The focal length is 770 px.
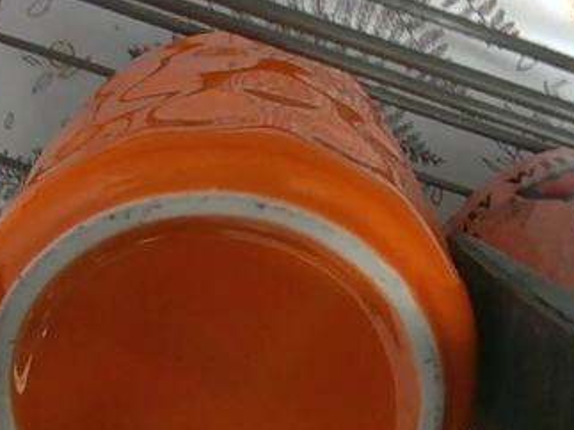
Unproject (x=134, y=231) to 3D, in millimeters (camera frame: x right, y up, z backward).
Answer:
(-21, -2, -102)

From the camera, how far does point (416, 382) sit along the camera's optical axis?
112mm

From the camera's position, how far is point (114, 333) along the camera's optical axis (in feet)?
0.352

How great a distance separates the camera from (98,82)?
20.9cm

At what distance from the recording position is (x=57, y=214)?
0.334 feet

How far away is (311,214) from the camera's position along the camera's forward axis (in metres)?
0.102

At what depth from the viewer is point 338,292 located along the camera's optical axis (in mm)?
106

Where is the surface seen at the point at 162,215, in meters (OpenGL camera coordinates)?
(-0.017, 0.000, -0.101)

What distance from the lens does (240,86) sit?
12.6 cm

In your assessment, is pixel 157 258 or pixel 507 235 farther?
pixel 507 235

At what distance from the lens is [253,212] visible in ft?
0.332

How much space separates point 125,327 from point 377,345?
3.5cm

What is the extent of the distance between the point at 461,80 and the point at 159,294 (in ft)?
0.447

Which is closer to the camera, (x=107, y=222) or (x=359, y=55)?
(x=107, y=222)

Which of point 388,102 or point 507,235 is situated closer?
point 507,235

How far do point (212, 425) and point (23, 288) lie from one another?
0.033m

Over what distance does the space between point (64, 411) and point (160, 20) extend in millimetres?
124

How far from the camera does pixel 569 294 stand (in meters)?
0.114

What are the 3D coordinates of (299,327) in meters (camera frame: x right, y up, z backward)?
(0.001, -0.015, -0.108)

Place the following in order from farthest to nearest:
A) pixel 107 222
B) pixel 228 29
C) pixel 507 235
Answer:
pixel 228 29 > pixel 507 235 > pixel 107 222

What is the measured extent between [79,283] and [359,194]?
0.131 feet

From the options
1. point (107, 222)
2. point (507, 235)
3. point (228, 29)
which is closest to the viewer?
point (107, 222)

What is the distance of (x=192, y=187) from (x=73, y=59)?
123 millimetres
